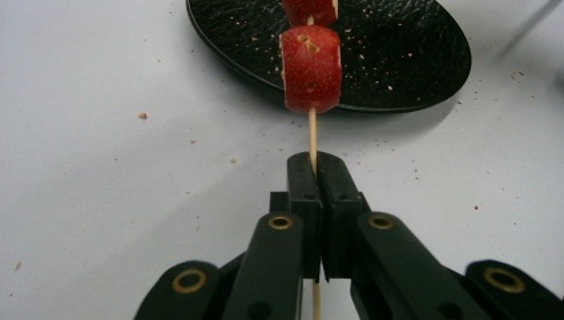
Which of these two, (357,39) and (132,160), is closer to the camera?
(132,160)

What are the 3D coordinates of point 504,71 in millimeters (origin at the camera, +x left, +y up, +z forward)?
(-192, 75, 245)

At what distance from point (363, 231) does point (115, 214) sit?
0.109m

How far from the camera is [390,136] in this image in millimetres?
178

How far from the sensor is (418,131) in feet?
0.606

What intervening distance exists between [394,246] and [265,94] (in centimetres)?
14.0

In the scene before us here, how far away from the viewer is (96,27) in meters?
0.193

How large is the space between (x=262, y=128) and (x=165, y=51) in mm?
89

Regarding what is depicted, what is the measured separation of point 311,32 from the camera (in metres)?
0.080

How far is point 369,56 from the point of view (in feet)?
0.681

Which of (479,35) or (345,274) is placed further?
(479,35)

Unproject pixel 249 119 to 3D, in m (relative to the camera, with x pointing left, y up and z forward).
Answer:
(0.018, 0.023, 0.168)

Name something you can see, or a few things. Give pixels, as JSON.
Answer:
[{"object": "thin wooden skewer", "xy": [313, 138]}]

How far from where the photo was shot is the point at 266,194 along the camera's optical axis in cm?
14.2

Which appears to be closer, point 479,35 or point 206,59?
point 206,59

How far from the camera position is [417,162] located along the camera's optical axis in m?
0.170

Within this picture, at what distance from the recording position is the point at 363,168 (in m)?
0.160
